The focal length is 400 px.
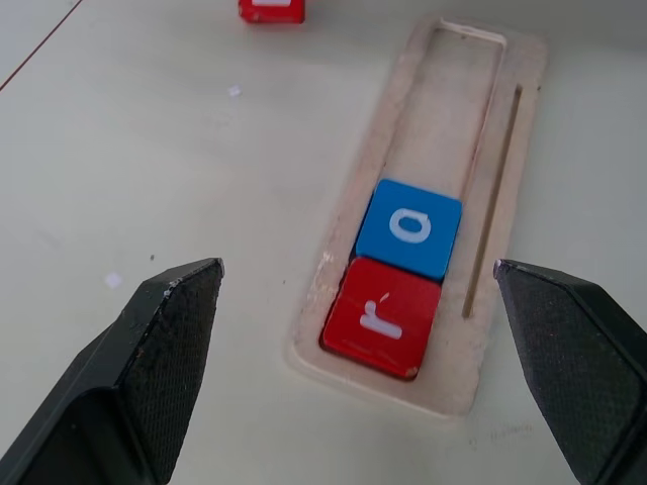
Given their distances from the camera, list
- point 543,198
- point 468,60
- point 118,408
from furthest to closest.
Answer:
point 468,60 → point 543,198 → point 118,408

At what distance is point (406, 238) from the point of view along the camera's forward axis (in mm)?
137

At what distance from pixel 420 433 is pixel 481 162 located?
9.9cm

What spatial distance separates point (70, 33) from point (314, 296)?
0.555 feet

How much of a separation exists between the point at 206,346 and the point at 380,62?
0.143 meters

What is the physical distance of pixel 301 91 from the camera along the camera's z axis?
16.9 centimetres

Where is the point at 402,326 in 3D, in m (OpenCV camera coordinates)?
(0.024, 0.026, 0.125)

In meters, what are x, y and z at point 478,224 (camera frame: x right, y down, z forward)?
(0.055, -0.007, 0.143)

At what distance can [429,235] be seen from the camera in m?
0.137

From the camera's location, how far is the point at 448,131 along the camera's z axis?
0.516 feet

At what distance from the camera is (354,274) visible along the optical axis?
0.433ft

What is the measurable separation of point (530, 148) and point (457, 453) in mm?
115

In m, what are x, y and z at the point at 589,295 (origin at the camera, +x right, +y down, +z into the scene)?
(0.048, 0.009, 0.071)

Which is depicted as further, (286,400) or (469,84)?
(469,84)

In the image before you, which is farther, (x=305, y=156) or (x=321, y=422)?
(x=305, y=156)

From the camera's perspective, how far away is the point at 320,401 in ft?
0.406

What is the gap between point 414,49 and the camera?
169 mm

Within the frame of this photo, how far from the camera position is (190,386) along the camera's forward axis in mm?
78

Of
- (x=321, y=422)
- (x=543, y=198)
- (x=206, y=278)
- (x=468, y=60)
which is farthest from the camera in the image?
(x=468, y=60)

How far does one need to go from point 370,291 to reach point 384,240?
0.74 inches

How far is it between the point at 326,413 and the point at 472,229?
0.263ft

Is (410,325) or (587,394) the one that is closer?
(587,394)

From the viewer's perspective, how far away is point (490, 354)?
129mm
